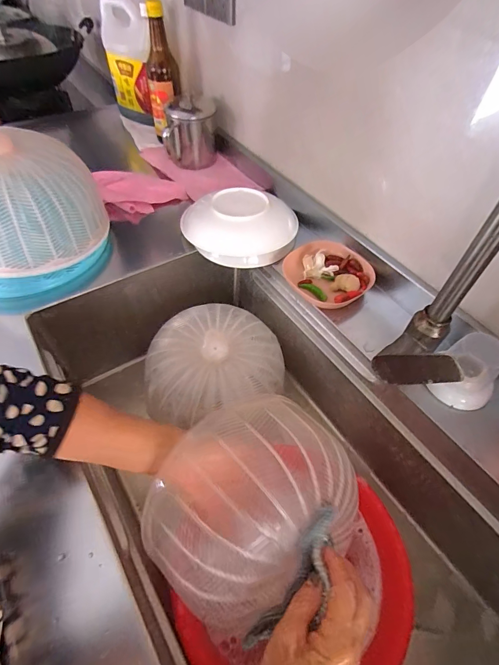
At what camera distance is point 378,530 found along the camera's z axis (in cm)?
45.2

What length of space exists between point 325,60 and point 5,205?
700mm

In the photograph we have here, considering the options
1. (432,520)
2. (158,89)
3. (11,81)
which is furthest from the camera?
(11,81)

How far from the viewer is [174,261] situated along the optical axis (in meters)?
0.586

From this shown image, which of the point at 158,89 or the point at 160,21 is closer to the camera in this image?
the point at 160,21

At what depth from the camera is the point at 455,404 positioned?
432 mm

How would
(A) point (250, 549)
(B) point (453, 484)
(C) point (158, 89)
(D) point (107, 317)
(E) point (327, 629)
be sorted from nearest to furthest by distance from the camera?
(E) point (327, 629) → (A) point (250, 549) → (B) point (453, 484) → (D) point (107, 317) → (C) point (158, 89)

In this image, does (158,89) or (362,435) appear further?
(158,89)

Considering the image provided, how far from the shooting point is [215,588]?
296 millimetres

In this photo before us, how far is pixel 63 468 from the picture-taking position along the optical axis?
0.411 meters

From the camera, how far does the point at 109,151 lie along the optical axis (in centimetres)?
99.1

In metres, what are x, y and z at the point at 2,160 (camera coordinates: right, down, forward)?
(-0.319, -0.222, 0.455)

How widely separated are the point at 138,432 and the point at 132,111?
0.853 m

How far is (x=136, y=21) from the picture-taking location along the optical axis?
75.6cm

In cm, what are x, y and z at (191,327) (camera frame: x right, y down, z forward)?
(-9.1, -0.8, 54.9)

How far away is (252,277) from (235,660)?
536 millimetres

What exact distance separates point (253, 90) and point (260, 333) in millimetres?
575

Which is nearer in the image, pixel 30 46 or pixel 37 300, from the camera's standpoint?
pixel 37 300

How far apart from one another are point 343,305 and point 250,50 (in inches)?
22.85

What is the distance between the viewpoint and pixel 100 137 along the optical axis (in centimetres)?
98.1

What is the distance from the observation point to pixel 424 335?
39.8 cm

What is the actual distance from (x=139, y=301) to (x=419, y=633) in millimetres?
623

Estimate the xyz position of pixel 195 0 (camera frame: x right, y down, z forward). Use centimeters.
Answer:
(-10.2, -62.5, 66.3)
